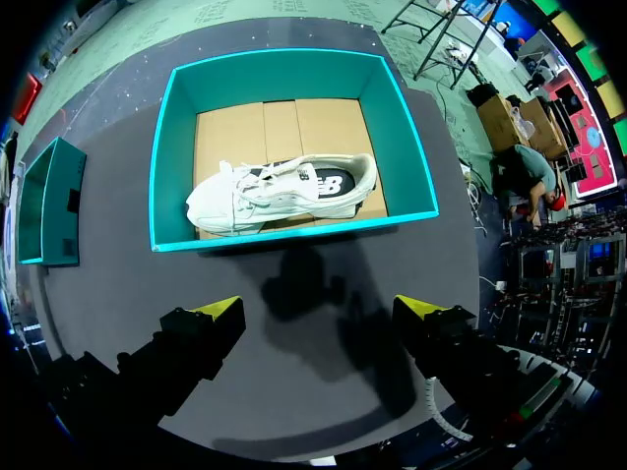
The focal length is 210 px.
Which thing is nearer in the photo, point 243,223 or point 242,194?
point 242,194

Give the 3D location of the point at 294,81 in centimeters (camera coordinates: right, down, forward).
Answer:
(-3.7, -28.5, 30.9)

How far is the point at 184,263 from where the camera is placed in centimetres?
32.1

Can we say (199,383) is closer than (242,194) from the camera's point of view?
No

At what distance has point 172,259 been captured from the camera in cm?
31.8

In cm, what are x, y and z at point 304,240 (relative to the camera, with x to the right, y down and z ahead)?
(-1.5, 0.9, 35.3)

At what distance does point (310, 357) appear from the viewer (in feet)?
1.121

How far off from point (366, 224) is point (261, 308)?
231 millimetres

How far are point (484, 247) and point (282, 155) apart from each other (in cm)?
181.3

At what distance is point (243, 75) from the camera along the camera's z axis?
0.268 meters

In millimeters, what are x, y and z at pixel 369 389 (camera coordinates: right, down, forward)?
(119, 342, 352)

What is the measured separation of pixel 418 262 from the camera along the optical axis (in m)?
0.388

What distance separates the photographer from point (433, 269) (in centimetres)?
39.3

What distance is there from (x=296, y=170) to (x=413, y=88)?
72.96 inches

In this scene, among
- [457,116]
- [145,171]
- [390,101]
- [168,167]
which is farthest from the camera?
[457,116]

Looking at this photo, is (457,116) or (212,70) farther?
(457,116)

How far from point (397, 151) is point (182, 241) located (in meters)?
0.368

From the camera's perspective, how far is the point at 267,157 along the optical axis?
1.151 feet

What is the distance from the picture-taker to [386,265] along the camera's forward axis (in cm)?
37.6

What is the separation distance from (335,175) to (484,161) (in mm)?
1999

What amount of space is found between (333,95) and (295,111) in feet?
0.294

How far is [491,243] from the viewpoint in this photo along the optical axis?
1348 millimetres

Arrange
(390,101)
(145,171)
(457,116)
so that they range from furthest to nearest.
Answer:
(457,116)
(145,171)
(390,101)
